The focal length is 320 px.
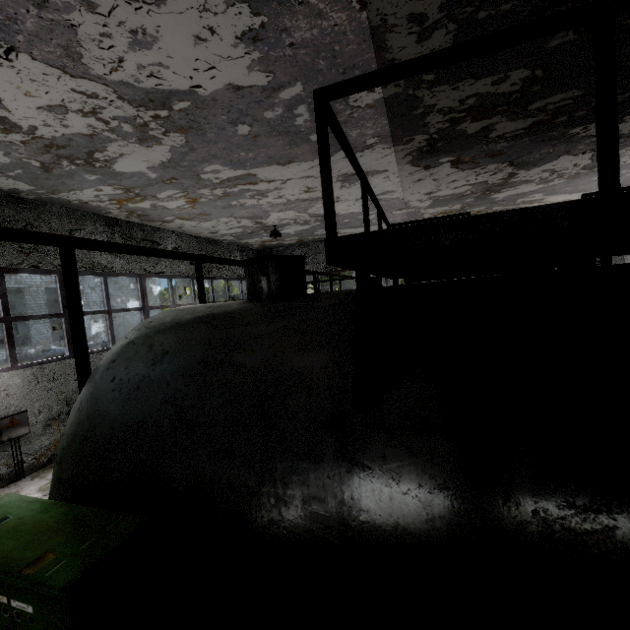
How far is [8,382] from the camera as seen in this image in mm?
7469

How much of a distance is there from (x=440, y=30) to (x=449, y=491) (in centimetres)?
516

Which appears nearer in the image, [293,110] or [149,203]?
[293,110]

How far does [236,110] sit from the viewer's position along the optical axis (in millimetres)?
5250

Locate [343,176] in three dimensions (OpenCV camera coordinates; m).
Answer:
(0.77, -3.81, 8.67)

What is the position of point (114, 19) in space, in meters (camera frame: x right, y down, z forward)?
(-2.18, -3.21, 3.42)

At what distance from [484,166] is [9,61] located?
32.8ft

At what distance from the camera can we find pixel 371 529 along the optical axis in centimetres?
175

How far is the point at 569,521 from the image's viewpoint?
1.48 m

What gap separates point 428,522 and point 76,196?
411 inches

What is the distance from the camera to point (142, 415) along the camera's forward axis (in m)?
2.51

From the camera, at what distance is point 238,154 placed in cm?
679

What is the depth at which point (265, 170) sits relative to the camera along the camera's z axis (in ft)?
25.6

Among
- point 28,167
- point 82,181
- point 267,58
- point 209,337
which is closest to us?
point 209,337

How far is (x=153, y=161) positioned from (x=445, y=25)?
5861mm

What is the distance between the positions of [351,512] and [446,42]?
5545mm

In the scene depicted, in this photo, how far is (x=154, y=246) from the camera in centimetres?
1187

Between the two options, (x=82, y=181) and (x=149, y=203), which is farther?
(x=149, y=203)

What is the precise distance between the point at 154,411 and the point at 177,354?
0.52 metres

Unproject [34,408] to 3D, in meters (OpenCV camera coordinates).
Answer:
(-7.06, 2.34, 7.94)

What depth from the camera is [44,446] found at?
318 inches

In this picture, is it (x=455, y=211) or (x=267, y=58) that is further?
(x=455, y=211)

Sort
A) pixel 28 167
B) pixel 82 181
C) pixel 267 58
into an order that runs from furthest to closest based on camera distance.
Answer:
pixel 82 181 → pixel 28 167 → pixel 267 58
